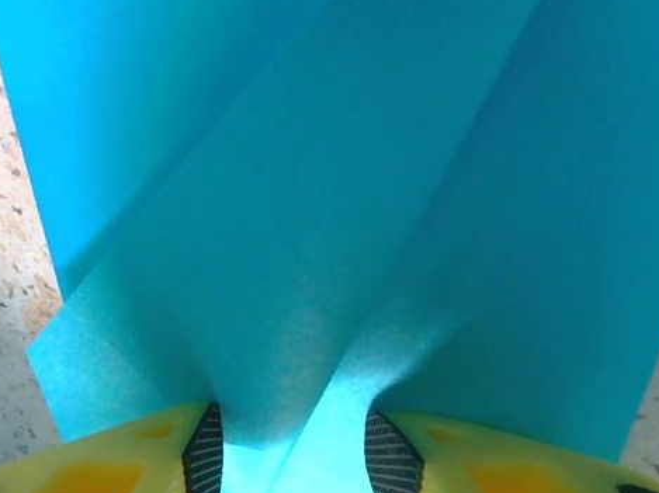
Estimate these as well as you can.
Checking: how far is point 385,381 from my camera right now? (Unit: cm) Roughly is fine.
8 cm
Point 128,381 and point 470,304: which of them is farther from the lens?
point 128,381
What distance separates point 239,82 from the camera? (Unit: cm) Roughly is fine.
7 cm
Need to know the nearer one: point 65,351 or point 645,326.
point 645,326
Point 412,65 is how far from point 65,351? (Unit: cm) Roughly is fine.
8 cm
